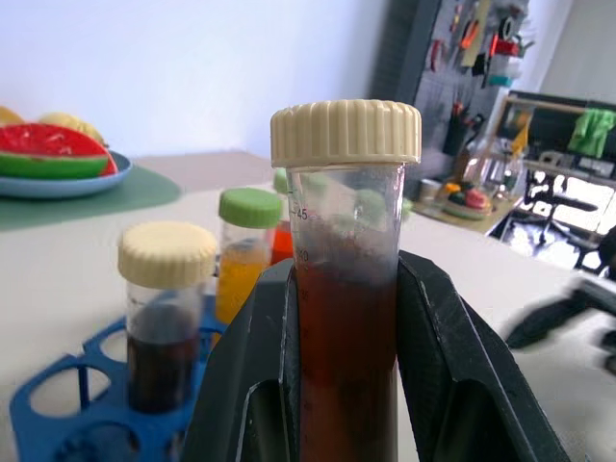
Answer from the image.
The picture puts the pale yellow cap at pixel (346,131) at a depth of 7.2 centimetres.
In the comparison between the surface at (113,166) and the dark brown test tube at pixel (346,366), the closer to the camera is the dark brown test tube at pixel (346,366).
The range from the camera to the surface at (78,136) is 47.3 centimetres.
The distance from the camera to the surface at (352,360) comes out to 8.3 centimetres.
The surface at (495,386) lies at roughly 5.6 centimetres from the camera.
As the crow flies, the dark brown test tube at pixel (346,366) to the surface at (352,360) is 0.2 centimetres.
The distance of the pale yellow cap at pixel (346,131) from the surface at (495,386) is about 5.0 centimetres.
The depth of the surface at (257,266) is 21.2 centimetres.
